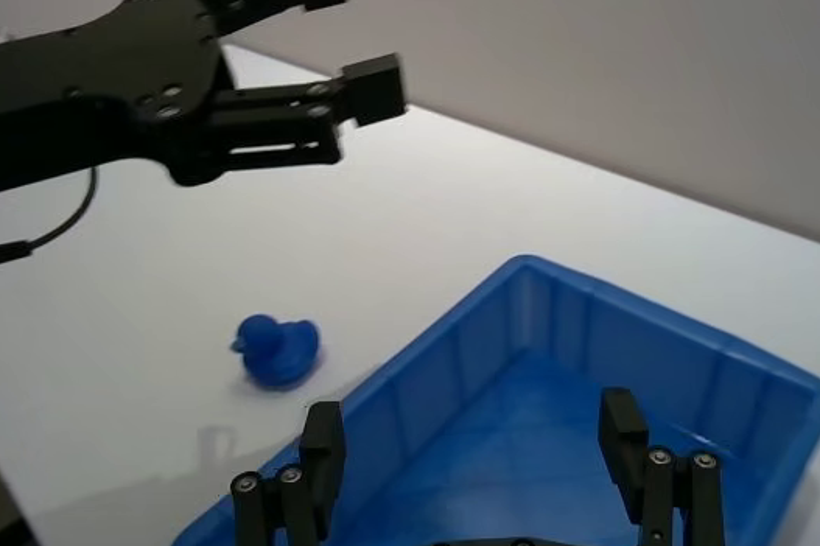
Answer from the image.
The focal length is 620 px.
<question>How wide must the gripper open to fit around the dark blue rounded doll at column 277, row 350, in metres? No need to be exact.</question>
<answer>Around 0.05 m, I'd say.</answer>
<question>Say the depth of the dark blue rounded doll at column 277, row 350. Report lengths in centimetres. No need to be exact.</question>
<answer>Maybe 38 cm.</answer>
